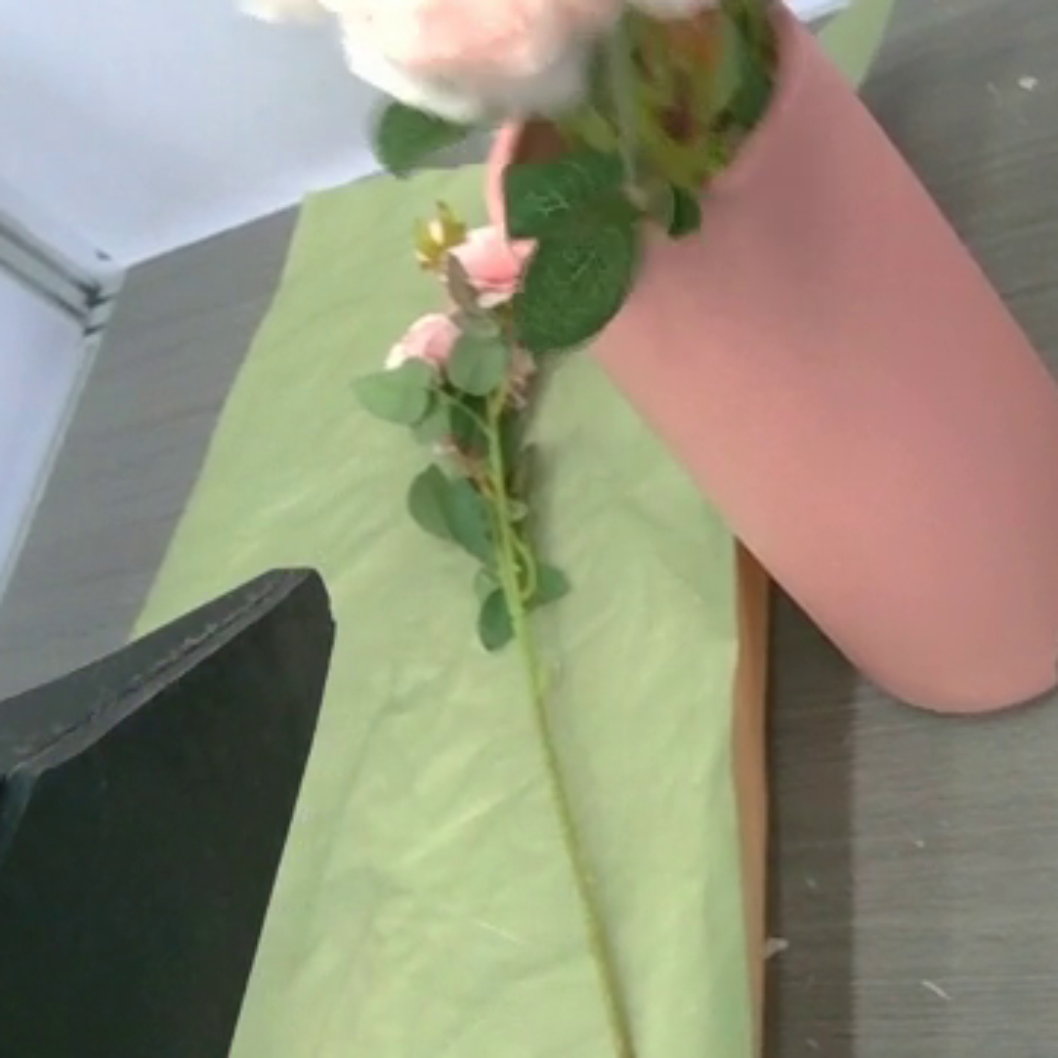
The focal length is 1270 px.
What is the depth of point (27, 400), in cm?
99.9
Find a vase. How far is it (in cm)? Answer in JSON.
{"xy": [813, 347], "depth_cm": 31.0}
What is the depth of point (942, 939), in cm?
44.3
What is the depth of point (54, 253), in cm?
100.7
